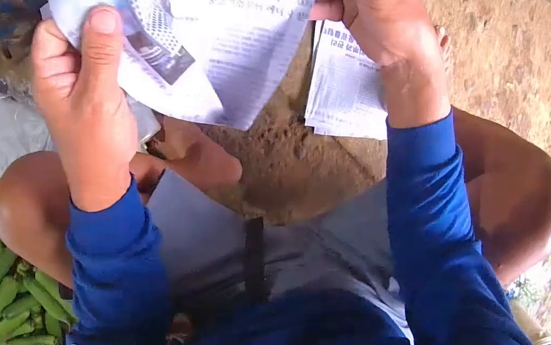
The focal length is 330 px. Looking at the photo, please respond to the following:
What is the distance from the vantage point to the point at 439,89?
0.892 feet

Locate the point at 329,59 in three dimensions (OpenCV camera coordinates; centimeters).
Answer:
(12.2, -24.1, 67.8)

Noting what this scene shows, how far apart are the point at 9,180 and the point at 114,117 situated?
0.201 m

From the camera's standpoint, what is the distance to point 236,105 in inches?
11.60

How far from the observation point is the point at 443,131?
0.299 metres

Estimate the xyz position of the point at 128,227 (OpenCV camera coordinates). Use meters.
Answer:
(-0.134, 0.051, 0.279)

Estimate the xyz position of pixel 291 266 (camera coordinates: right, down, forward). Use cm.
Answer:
(2.3, 12.0, 41.5)

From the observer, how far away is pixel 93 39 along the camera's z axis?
0.549ft

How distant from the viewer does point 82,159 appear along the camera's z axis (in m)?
0.197

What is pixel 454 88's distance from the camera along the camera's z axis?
723 millimetres

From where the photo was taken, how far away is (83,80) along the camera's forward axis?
179 millimetres

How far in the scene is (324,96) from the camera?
70.5 centimetres

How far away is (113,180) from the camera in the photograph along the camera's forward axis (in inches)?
8.79
